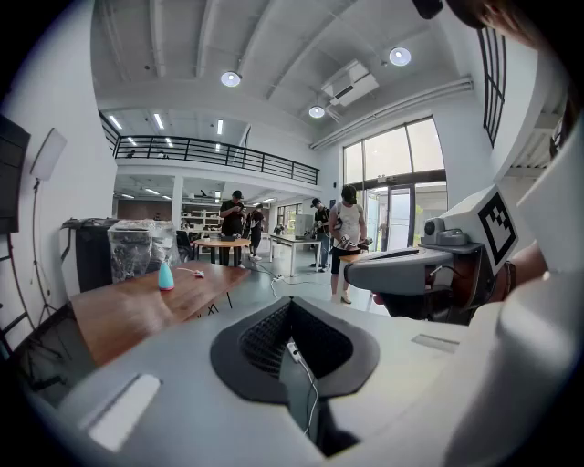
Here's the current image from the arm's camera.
Question: How far is the spot at pixel column 272, row 247 from where the picture was taken?
Answer: 3.66 meters.

Question: How far is the spot at pixel column 180, row 181 from where the picture was taken?
Answer: 3.13 meters.

Question: How far is the bottle located at column 165, row 276 from where the picture was taken?
Answer: 0.53 meters.

Question: How far is the spot at pixel column 333, row 184 from where the picture was taken?
Answer: 4.98 meters.

Question: How far is the spot at pixel column 325, row 190 from where the picture was taken?
Answer: 5.35 meters.

Question: How far is the spot at pixel column 308, row 145 from where the picture was taken?
Answer: 5.27 meters.

Question: Would you say the spot at pixel column 325, row 237 is behind the spot at pixel column 355, row 182, depth-wise, from the camera's view? (Y/N)
Answer: N.

